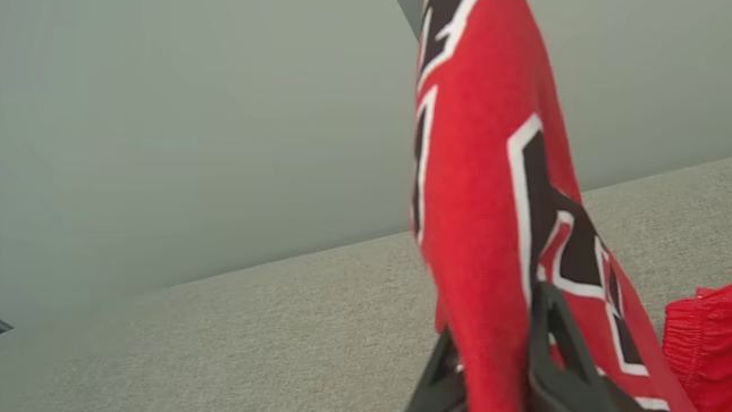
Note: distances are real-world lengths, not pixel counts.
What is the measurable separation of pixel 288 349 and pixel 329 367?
0.128 ft

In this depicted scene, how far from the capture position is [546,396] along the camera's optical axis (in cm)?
7.1

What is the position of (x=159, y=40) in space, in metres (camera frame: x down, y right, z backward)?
(-0.155, -0.190, -0.592)

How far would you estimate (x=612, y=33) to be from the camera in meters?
0.502

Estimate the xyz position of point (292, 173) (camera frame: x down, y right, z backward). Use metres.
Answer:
(-0.037, -0.081, -0.683)

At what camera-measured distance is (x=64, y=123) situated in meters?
0.681

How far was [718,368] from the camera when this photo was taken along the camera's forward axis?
0.208 m

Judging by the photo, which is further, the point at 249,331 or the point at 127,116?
the point at 127,116

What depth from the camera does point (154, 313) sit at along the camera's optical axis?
1.594 ft

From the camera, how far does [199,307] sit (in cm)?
46.3

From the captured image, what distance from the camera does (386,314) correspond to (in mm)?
354

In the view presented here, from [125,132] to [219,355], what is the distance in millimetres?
364

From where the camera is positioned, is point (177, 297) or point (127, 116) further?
point (127, 116)

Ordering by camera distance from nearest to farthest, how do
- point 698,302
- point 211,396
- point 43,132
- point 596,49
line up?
1. point 698,302
2. point 211,396
3. point 596,49
4. point 43,132

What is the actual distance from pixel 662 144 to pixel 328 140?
0.367m

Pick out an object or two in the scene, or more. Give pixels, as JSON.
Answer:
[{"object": "red cloth", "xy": [501, 302]}]

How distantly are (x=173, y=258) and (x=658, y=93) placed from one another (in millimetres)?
644

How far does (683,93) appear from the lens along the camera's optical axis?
52.2 centimetres
